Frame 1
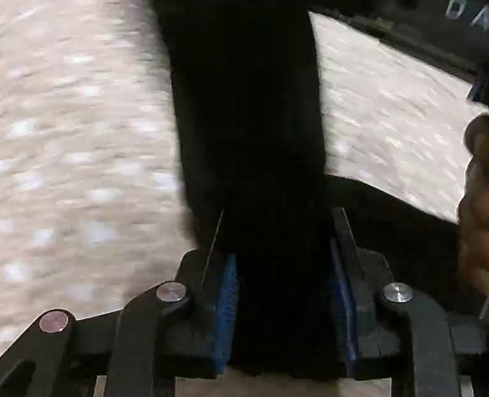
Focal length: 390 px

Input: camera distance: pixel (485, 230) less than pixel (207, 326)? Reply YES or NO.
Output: NO
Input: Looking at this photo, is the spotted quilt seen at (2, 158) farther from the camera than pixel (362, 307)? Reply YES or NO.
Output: YES
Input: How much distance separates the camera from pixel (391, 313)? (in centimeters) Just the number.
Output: 7.4
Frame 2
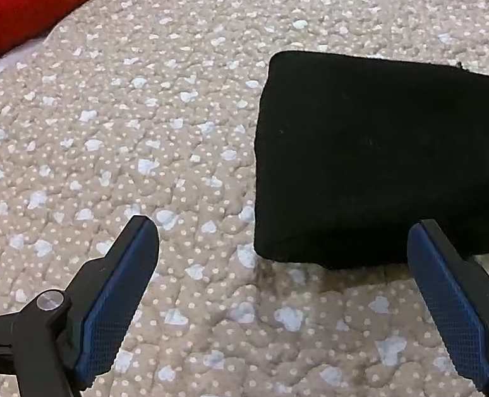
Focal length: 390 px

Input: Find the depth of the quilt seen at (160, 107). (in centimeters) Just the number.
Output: 32.8
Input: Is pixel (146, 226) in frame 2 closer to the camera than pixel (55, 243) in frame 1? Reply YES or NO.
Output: YES
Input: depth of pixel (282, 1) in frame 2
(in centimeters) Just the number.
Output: 43.3
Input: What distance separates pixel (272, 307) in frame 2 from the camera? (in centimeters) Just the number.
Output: 21.3
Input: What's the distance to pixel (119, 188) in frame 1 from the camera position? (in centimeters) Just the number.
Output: 25.1
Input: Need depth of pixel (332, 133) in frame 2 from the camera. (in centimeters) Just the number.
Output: 21.8
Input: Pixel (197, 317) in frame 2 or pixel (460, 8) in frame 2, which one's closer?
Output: pixel (197, 317) in frame 2
